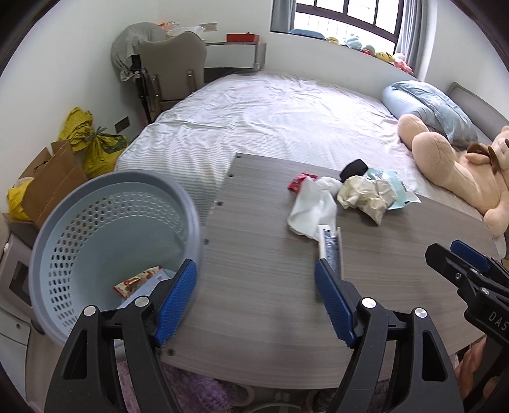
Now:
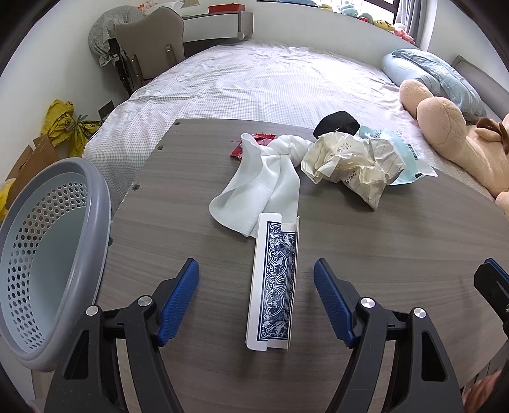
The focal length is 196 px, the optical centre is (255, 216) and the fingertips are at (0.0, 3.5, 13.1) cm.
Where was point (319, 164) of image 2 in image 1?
[347, 197]
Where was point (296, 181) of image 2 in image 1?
[334, 207]
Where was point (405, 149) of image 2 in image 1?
[398, 185]
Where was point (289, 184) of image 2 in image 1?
[330, 208]
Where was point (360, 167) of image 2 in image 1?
[370, 198]
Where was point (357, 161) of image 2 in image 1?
[369, 195]
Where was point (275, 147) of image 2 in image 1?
[320, 185]
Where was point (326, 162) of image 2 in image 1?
[351, 196]
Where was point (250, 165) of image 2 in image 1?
[310, 196]
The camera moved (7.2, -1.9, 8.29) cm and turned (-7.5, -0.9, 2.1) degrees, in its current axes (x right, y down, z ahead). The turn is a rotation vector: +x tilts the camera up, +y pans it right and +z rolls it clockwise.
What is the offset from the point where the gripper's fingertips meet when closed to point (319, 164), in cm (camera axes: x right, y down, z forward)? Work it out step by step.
Match in image 1: (347, 197)
Lens distortion: too large to triangulate
Estimated depth ≈ 14.6 cm
Right of the camera ≈ 5.1 cm
Down from the camera ≈ -4.2 cm
From the fingertips = (right, down, depth) − fingertips = (5.1, -4.2, 14.6) − (0.0, 3.5, 13.1) = (5.1, -7.7, 1.5) cm
Between the fingers? no
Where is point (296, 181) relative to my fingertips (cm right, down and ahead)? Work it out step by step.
Match in image 1: (334, 207)
Lens distortion: too large to triangulate
Estimated depth ≈ 14.7 cm
Right of the camera = (x − centre x) × depth ÷ focal length = (296 − 255) × 14.7 ÷ 196 = 3.1 cm
Down from the camera = (y − centre y) × depth ÷ focal length = (181 − 216) × 14.7 ÷ 196 = -2.6 cm
From the fingertips = (right, down, depth) − fingertips = (3.1, -2.6, 14.7) − (0.0, 3.5, 13.1) = (3.1, -6.1, 1.6) cm
Between the fingers? no
